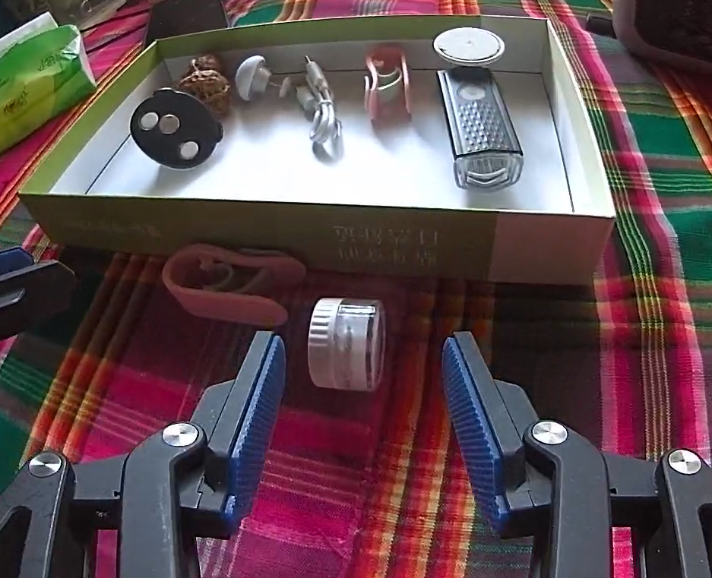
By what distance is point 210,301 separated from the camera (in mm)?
150

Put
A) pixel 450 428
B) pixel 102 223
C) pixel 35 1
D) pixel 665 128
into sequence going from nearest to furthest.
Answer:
1. pixel 450 428
2. pixel 102 223
3. pixel 665 128
4. pixel 35 1

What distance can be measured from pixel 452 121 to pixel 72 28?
311 mm

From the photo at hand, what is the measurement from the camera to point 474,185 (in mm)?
176

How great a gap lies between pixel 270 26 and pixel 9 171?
20.8 cm

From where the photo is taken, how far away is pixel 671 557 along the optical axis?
0.168 feet

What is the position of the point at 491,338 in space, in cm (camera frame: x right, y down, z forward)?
(4.3, 1.6, 14.5)

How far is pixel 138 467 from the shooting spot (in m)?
0.071

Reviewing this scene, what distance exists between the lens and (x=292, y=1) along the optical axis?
12.85 inches

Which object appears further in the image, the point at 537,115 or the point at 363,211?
the point at 537,115

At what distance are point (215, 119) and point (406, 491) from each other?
18.7cm

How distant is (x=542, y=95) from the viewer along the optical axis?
0.212 m

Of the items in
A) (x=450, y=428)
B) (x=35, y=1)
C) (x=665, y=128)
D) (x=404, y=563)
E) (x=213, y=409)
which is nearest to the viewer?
(x=213, y=409)

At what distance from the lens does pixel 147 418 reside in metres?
0.143

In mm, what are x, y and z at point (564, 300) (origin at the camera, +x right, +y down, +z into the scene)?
(70, 5, 148)

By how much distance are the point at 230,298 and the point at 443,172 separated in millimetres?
101

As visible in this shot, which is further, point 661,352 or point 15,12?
point 15,12

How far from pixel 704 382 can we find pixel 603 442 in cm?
4.3

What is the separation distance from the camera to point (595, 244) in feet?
0.429

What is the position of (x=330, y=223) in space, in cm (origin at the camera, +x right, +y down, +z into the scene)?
(-0.8, -2.0, 14.3)

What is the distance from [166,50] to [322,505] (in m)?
0.270

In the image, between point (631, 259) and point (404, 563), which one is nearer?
point (404, 563)

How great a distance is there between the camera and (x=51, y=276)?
0.413 ft
